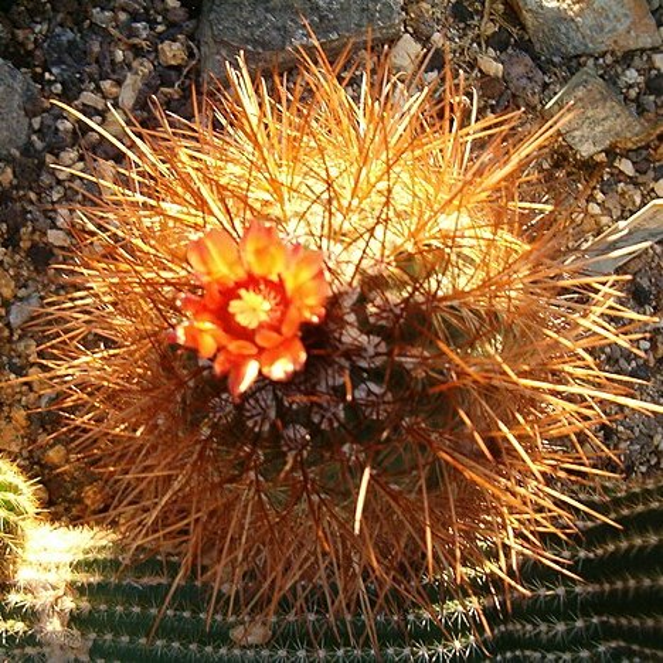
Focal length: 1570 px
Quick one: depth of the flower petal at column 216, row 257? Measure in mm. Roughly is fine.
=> Around 456 mm.
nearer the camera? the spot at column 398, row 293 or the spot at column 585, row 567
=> That's the spot at column 398, row 293.
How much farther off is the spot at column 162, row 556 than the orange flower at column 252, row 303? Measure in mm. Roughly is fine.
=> 193 mm behind.
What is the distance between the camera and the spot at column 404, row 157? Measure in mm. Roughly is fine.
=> The spot at column 404, row 157 sits about 571 mm away.
